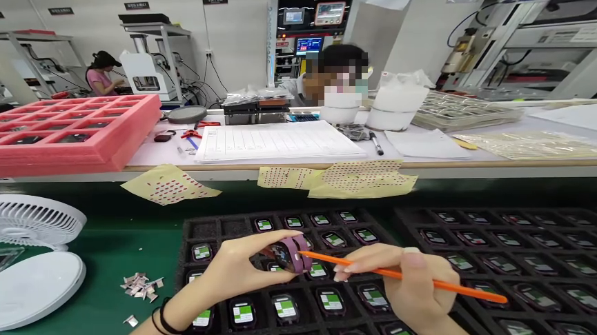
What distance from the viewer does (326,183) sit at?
1.418 ft

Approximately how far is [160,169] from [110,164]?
0.255 feet

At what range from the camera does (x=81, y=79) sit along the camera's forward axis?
2.38 metres

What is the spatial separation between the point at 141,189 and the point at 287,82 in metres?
1.00

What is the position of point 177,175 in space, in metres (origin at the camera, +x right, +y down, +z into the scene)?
(-0.217, 0.017, 0.360)

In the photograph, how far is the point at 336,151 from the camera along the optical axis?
1.393 ft

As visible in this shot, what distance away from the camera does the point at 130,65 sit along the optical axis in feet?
5.83

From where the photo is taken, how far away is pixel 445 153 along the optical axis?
0.46 m

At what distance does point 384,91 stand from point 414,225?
1.290 ft

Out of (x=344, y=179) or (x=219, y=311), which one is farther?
(x=344, y=179)

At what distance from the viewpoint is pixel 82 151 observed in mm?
248

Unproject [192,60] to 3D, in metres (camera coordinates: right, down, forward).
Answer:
(-1.329, -1.809, 2.659)

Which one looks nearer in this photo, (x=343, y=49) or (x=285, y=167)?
(x=285, y=167)

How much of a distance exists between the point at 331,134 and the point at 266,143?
0.486 ft

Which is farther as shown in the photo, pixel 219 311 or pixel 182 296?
pixel 219 311

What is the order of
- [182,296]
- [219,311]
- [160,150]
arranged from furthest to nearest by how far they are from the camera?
[160,150], [219,311], [182,296]

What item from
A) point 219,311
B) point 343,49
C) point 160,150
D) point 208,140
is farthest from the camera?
point 343,49

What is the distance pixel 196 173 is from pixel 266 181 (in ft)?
0.42

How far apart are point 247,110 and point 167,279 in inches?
20.75

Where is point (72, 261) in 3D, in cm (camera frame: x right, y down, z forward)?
(-42.8, 24.0, 31.9)

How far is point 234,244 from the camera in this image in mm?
223

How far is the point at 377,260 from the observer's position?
0.20m

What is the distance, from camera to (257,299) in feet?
1.09
